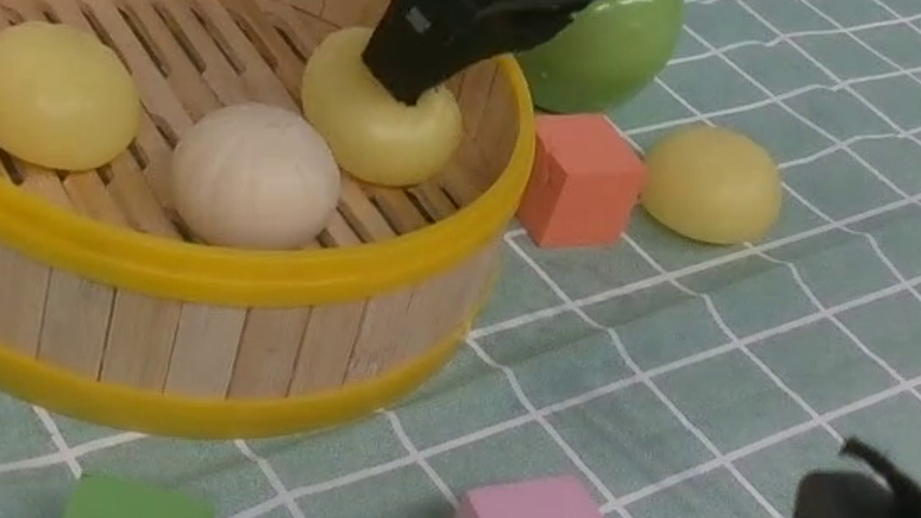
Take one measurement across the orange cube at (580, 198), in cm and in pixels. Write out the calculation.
True size ~ 4.9 cm
Opposite edges: (571, 246), (597, 115)
Apparent size = sqrt((597 - 571)**2 + (246 - 115)**2) = 134 px
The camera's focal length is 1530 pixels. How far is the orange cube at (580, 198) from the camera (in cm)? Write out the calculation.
Depth = focal length * true size / apparent size = 1530 * 4.9 / 134 = 55.9 cm
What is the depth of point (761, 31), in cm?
76.0
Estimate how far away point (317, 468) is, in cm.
43.7
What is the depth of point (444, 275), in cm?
44.5
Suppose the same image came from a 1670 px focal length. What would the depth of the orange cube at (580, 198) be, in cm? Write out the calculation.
Depth = focal length * true size / apparent size = 1670 * 4.9 / 134 = 61.1 cm
